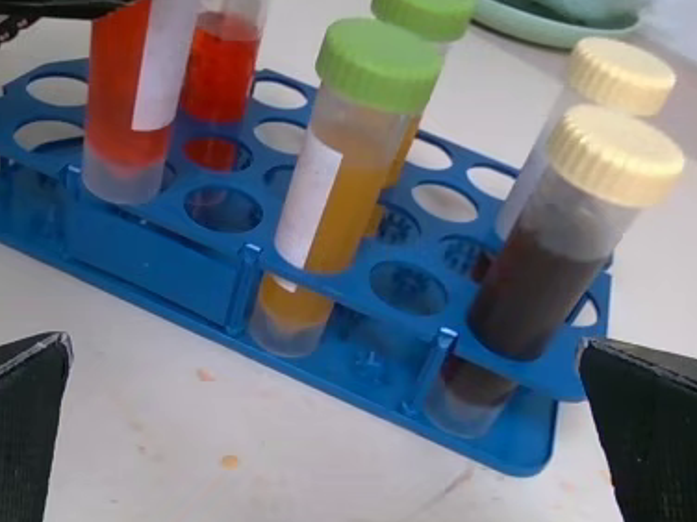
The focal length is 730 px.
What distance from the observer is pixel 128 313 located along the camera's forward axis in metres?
0.270

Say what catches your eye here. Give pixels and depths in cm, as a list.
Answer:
- red-filled tube [128,62]: 21.0 cm
- brown tube [532,276]: 22.7 cm
- yellow-orange tube [340,189]: 22.5 cm
- blue rack [156,256]: 25.5 cm

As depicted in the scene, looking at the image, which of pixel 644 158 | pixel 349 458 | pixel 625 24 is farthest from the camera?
pixel 625 24

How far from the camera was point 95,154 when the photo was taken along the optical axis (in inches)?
9.29

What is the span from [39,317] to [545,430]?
19.3cm

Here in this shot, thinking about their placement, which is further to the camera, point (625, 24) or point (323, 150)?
point (625, 24)

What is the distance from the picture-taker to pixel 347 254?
246mm

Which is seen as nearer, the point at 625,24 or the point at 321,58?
the point at 321,58

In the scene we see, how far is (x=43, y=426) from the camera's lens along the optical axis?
0.083 meters

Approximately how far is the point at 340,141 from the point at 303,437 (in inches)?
4.09

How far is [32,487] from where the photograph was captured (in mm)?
79

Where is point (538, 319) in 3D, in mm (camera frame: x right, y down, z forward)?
(58, 18, 233)

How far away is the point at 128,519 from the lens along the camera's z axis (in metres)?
0.208

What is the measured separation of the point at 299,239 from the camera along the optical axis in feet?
0.783

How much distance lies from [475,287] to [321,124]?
0.085m

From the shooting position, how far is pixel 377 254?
0.264m

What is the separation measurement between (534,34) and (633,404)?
0.563m

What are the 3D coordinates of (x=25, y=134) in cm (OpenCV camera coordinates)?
(-12.2, -4.8, 26.8)
